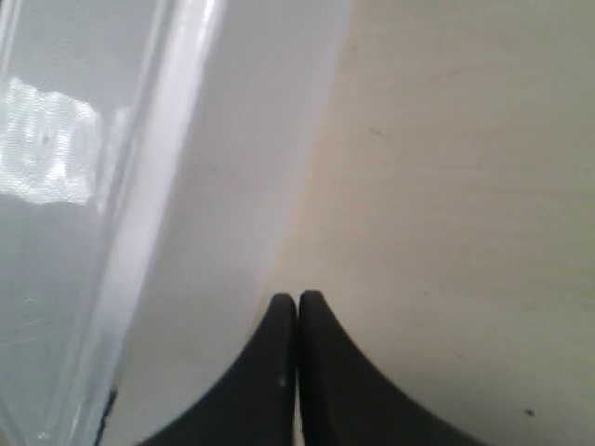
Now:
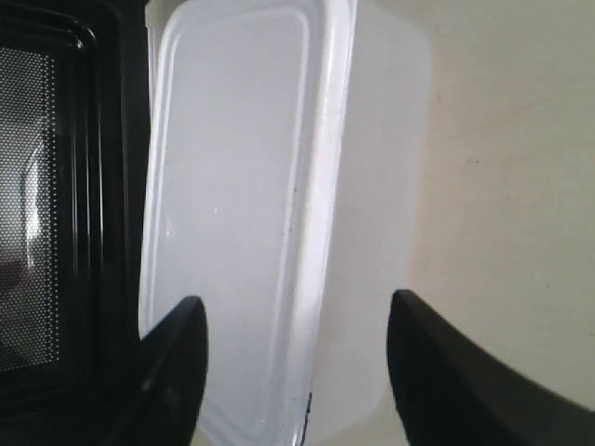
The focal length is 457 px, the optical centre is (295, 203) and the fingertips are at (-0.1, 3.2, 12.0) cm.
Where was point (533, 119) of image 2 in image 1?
[457, 90]
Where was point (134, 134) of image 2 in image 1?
out of view
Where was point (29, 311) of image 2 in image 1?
out of view
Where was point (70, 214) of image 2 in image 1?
out of view
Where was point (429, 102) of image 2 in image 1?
[342, 51]
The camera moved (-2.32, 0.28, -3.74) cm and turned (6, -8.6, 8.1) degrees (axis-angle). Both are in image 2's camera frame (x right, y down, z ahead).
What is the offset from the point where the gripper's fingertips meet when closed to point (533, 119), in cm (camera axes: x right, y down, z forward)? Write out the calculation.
In image 1: (457, 90)
Lens distortion: small, but there's too little parallax to triangulate reliably
Depth by eye ≈ 16.1 cm
Right of the camera = (x − centre x) × depth ÷ focal length = (533 − 295) × 16.1 ÷ 457 = 8.4 cm
Down from the camera = (y − centre y) × depth ÷ focal length = (119 − 203) × 16.1 ÷ 457 = -3.0 cm
Offset = (right, down, depth) − fingertips = (8.4, -3.0, 16.1) − (-0.1, 3.2, 12.0) = (8.5, -6.2, 4.1) cm
Between the fingers? no
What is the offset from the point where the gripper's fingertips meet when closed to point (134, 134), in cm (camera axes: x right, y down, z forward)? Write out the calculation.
In image 1: out of view, so can't triangulate
Depth by eye ≈ 34.5 cm
Right of the camera = (x − centre x) × depth ÷ focal length = (134 − 295) × 34.5 ÷ 457 = -12.2 cm
Down from the camera = (y − centre y) × depth ÷ focal length = (134 − 203) × 34.5 ÷ 457 = -5.2 cm
Offset = (right, down, depth) − fingertips = (-12.2, -5.2, 34.5) − (-0.1, 3.2, 12.0) = (-12.1, -8.4, 22.5) cm
Between the fingers? no
